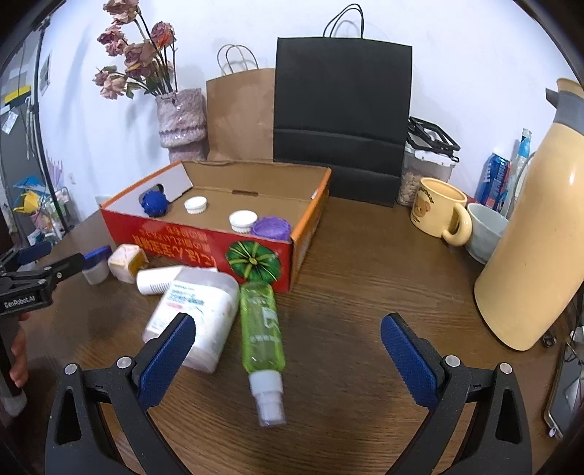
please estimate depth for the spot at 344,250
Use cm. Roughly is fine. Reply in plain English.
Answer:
Roughly 29 cm.
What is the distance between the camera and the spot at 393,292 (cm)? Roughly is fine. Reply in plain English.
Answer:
It's roughly 23 cm from the lens.
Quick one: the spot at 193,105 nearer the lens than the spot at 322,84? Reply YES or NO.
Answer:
NO
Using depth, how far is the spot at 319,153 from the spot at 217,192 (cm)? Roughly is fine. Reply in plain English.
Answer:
Around 22 cm, point to point.
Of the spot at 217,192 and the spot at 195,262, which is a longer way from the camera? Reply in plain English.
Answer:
The spot at 217,192, by depth.
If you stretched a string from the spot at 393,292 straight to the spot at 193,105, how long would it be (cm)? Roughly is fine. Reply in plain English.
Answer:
Close to 56 cm.
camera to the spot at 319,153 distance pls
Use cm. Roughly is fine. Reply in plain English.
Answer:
It's 39 cm away.
